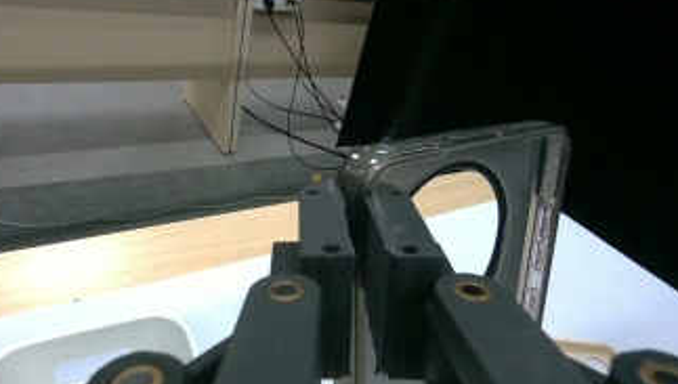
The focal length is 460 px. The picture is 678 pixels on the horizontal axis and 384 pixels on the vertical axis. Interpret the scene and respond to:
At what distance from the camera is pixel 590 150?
1.138 m

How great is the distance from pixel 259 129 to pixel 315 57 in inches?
18.97

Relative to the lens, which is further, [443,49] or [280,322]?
[443,49]

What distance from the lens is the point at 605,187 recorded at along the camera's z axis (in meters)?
1.123

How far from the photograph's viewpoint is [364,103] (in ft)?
5.343

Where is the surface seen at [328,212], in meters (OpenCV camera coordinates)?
(-0.002, 0.004, 0.095)

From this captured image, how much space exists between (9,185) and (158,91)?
0.979 m

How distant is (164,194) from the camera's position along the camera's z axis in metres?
1.584

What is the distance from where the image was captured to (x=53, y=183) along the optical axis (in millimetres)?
1501

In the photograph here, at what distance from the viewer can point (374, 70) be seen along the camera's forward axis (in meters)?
1.549

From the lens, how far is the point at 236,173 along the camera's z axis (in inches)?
70.49

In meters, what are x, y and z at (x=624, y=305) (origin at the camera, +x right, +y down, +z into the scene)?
(0.306, 0.122, 0.507)

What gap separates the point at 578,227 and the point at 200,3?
4.443 feet

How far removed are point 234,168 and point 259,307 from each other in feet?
5.913

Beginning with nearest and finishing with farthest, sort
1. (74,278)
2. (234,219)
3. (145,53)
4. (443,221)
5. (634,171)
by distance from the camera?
(74,278), (234,219), (443,221), (634,171), (145,53)

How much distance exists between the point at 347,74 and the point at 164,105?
0.895 meters

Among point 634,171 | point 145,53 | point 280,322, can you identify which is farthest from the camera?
point 145,53

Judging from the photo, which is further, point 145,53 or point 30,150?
point 30,150

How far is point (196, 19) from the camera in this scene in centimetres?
152.2

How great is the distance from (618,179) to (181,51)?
1.374m

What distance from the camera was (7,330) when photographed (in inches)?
12.39

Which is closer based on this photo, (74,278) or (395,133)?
(74,278)

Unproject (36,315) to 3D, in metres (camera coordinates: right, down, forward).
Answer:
(-0.229, 0.094, 0.331)
